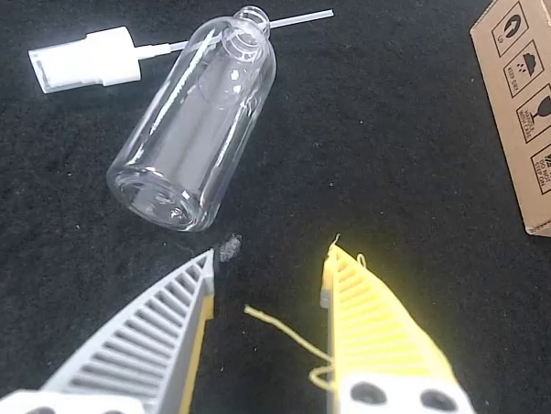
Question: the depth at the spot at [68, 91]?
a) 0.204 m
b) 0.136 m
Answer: a

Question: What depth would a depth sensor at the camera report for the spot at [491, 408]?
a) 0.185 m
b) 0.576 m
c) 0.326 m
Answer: a

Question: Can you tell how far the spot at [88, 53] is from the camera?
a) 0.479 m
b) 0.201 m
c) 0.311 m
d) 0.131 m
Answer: b

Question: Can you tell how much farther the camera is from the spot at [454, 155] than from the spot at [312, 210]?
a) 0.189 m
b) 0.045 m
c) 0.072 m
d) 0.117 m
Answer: b

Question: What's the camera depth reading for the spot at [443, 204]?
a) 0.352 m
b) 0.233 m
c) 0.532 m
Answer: b

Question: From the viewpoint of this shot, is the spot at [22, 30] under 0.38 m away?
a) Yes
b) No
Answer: a

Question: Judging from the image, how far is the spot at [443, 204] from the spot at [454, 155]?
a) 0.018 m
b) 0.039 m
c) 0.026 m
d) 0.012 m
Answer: b

